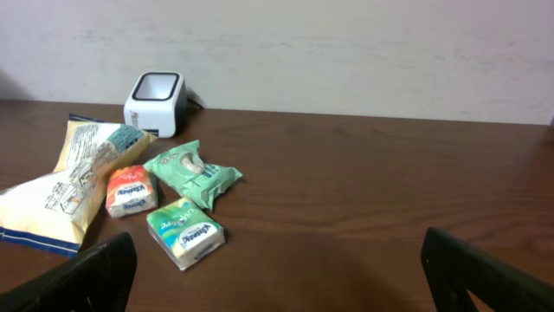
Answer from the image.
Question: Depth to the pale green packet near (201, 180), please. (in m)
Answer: Close to 0.338 m.

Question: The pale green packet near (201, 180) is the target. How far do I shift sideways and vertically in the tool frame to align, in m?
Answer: It's 0.089 m to the left and 0.097 m down.

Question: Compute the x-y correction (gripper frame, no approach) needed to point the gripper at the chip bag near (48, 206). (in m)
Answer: To line the gripper up with the chip bag near (48, 206) in its own frame, it should move 0.231 m to the left and 0.095 m down.

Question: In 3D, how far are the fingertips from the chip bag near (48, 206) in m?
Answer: Distance is 0.298 m.

